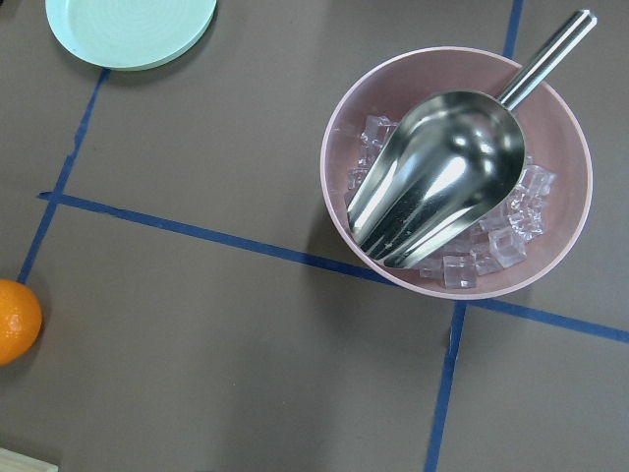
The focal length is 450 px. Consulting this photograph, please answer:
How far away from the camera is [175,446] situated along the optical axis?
395 mm

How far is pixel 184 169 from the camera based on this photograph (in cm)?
45.1

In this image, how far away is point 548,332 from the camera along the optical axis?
40.3 centimetres

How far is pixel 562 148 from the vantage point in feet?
1.200

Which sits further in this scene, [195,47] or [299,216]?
[195,47]

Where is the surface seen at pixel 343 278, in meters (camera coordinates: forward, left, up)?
(0.421, -0.026, -0.041)

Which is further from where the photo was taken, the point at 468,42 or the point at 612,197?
the point at 468,42

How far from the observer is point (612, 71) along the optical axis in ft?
1.497

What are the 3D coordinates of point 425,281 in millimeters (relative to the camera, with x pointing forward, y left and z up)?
(371, -89, -39)

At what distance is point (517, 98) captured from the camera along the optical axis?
35.3cm

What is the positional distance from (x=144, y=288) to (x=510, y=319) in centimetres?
33.6

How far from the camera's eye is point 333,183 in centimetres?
37.0

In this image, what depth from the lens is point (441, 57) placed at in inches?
14.61

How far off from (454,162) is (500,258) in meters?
0.088

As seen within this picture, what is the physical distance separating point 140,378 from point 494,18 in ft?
1.643

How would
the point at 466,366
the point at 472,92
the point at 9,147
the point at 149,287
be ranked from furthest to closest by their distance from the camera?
the point at 9,147 → the point at 149,287 → the point at 466,366 → the point at 472,92

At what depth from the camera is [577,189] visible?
0.349 metres

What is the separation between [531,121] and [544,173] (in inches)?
1.79

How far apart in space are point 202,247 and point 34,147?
0.208 metres

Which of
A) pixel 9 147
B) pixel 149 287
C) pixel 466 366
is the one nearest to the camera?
pixel 466 366

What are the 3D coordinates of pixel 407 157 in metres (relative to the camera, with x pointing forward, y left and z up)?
(0.358, -0.072, 0.060)

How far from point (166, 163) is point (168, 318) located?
15.2 cm

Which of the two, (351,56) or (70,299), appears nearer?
(70,299)
